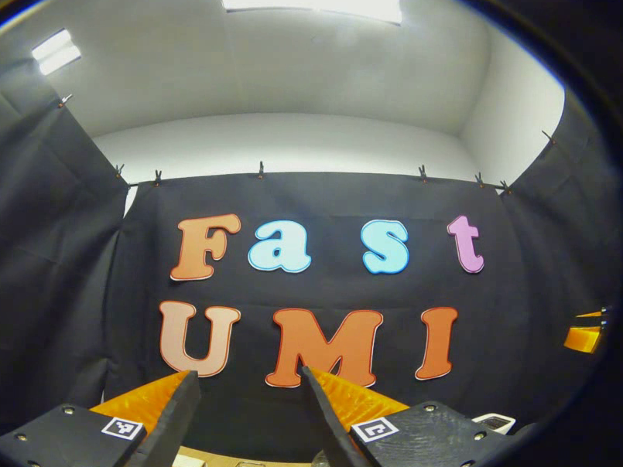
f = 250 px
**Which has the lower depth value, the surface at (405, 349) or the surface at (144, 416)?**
surface at (144, 416)

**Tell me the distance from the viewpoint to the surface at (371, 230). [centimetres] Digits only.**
86.4

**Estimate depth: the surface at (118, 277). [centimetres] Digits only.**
65.5

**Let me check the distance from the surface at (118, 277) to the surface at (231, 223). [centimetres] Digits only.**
48.1

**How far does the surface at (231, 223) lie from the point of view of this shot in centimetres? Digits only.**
84.6

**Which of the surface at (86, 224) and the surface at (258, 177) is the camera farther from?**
surface at (258, 177)

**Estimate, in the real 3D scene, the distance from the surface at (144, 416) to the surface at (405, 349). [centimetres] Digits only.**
79.3

